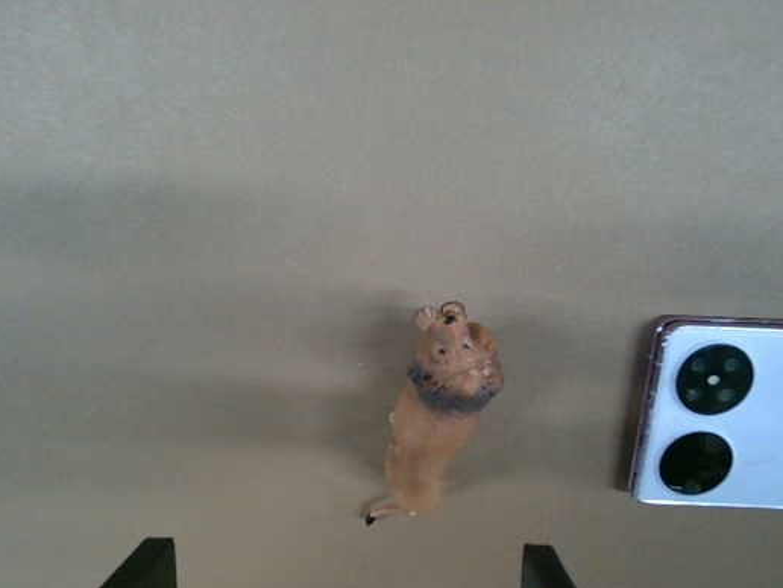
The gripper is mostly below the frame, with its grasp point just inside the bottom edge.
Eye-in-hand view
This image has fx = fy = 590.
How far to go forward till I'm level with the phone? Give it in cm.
8.4 cm
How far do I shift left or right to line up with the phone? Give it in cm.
right by 15.7 cm
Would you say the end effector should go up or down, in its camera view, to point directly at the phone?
up
